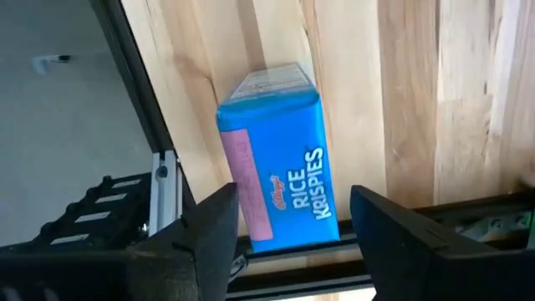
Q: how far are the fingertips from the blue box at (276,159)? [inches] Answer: 0.7 inches
